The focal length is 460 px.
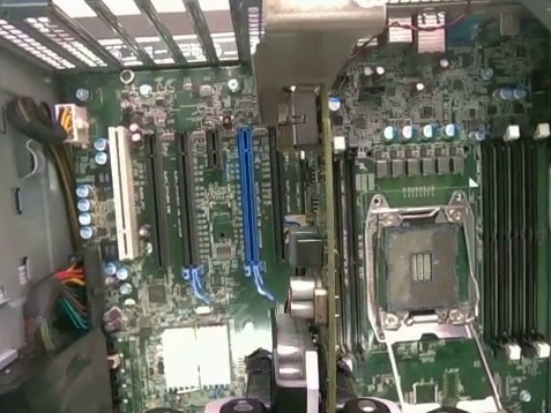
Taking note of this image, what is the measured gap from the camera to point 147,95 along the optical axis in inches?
11.96

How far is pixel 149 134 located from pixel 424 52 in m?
0.179

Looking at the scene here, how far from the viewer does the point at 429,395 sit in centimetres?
31.5

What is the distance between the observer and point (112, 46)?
0.258m

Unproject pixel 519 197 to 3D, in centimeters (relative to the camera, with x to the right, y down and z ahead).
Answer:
(16.6, -0.6, 30.8)

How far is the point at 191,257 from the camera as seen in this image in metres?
0.306

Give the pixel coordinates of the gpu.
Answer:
[324,239]

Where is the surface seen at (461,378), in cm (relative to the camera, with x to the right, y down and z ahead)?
(13.2, 12.3, 31.5)

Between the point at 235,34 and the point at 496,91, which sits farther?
the point at 496,91

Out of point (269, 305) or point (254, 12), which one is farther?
point (269, 305)

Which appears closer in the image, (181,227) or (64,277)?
(64,277)

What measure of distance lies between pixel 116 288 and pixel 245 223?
0.099 meters

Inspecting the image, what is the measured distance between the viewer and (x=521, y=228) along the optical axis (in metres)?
0.311

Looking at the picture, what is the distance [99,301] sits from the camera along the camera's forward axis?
29.6 centimetres

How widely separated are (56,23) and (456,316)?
295 mm

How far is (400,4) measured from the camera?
27.1cm

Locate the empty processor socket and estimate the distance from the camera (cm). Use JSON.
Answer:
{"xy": [419, 262], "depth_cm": 31.1}

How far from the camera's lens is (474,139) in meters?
0.307

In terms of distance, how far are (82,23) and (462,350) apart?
30.8 cm
